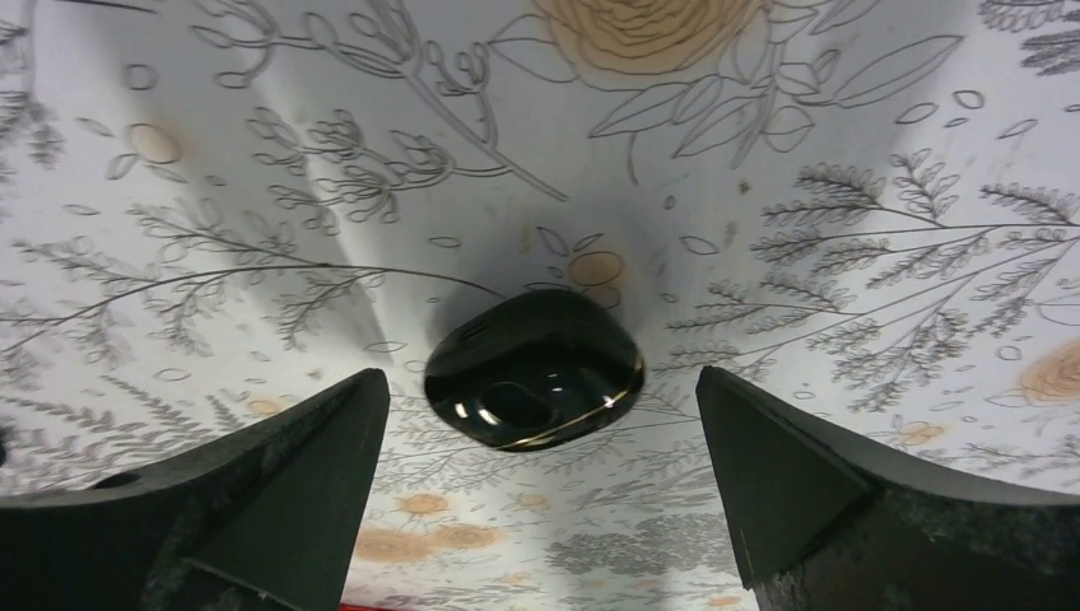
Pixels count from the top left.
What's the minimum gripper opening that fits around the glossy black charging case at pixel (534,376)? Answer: 5.1cm
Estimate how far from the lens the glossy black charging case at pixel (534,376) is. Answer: 12.8cm
